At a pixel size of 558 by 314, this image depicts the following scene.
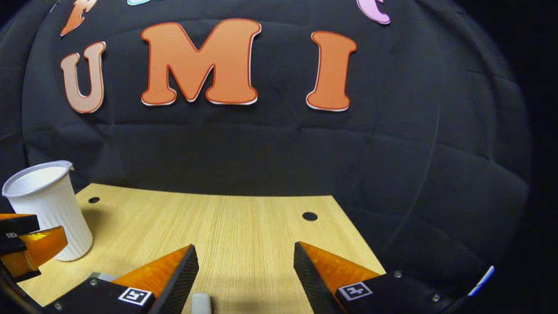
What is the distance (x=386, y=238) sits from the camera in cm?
95.0

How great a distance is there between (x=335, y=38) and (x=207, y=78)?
0.385m

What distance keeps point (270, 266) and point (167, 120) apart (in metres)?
0.511

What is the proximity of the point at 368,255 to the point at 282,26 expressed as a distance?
2.380 ft

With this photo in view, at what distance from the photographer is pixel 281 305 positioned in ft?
0.891

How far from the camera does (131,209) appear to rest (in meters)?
0.464

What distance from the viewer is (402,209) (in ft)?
2.877

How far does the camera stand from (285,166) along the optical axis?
2.046 feet

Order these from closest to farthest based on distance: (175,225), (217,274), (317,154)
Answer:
1. (217,274)
2. (175,225)
3. (317,154)

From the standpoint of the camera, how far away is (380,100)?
0.574 meters

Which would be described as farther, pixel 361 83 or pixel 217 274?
pixel 361 83

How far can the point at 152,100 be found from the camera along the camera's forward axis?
0.430 metres

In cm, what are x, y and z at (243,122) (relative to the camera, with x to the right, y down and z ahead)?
(-9.7, -10.8, 52.6)

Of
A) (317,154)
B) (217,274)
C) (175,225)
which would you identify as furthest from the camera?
(317,154)

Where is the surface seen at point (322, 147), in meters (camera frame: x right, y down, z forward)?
(0.141, -0.033, 0.616)

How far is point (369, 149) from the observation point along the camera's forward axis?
654 mm

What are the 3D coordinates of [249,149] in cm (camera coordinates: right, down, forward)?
(-8.5, -2.5, 57.2)

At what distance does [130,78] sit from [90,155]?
372 millimetres

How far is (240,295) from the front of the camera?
283 millimetres

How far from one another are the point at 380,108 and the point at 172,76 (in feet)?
2.125

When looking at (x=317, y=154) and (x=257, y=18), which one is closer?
(x=257, y=18)

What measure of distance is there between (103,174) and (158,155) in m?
0.289
